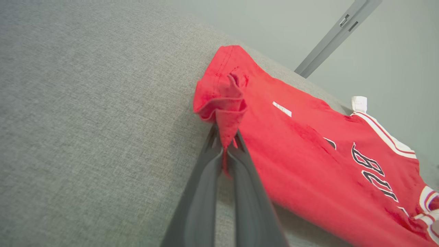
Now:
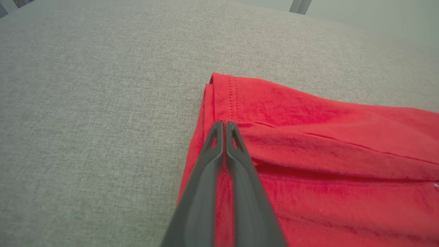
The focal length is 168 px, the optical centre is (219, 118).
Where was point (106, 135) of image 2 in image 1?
[91, 166]
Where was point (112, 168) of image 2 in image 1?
[85, 211]
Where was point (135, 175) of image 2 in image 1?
[109, 229]
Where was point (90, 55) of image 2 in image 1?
[103, 60]
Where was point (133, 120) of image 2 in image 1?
[127, 155]
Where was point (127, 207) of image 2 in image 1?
out of view
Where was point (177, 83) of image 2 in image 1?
[186, 125]
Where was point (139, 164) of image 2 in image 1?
[118, 215]
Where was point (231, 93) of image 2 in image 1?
hidden
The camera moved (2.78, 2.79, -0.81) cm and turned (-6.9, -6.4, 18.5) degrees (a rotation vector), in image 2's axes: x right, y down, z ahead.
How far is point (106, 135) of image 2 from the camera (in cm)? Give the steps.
Same point in image 1: (91, 166)
Lens distortion: small
Without the rotation = (91, 166) rotated by (6.9, 6.4, -18.5) degrees = (138, 174)
Shift in y = 174 - 135 = 39 px
Pixels from centre = 174 - 118 = 56 px
Depth = (focal length * move down - pixels from centre * move ahead) / shift = (168 * 2.79 - 56 * (-0.81)) / 39 = (468.72 - (-45.36)) / 39 = 514.08 / 39 = 13.2 cm
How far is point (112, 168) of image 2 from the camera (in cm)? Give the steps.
Same point in image 1: (85, 211)
Lens distortion: too large to triangulate
Depth ≈ 11.7 cm
